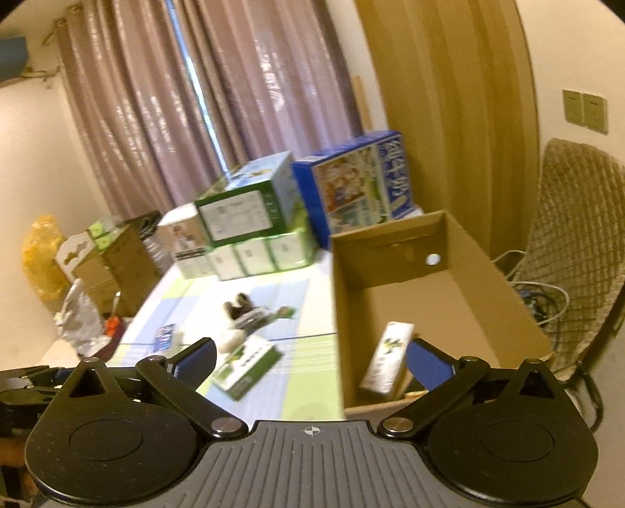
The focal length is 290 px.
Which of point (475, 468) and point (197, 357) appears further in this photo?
point (197, 357)

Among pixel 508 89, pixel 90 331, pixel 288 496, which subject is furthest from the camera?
pixel 90 331

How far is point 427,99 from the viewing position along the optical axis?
638mm

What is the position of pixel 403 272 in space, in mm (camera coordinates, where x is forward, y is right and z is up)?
(536, 174, -2)

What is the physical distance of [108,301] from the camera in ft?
3.986

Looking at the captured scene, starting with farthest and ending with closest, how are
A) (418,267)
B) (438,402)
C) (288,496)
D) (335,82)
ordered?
(335,82) → (418,267) → (438,402) → (288,496)

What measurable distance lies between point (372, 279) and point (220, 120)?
136.1 cm

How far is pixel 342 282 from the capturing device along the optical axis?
0.517 m

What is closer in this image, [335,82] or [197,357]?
[197,357]

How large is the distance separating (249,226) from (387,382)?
1.482ft

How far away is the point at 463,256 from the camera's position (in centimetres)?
42.9

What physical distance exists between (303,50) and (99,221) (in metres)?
1.456

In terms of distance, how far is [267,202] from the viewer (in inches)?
23.99

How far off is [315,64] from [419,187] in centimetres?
100.4

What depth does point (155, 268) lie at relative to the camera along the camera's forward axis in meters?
1.589

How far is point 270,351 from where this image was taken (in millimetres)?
470

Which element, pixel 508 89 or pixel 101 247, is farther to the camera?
pixel 101 247

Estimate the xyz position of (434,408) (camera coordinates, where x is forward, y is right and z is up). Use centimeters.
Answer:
(6.3, 3.1, -3.4)

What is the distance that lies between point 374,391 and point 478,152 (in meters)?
0.734

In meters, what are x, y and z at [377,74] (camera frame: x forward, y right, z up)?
(0.617, 0.171, 0.504)

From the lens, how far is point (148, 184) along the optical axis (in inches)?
63.83

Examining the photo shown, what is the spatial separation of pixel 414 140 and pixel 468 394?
0.784 m

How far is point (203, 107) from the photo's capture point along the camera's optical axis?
1.371 metres
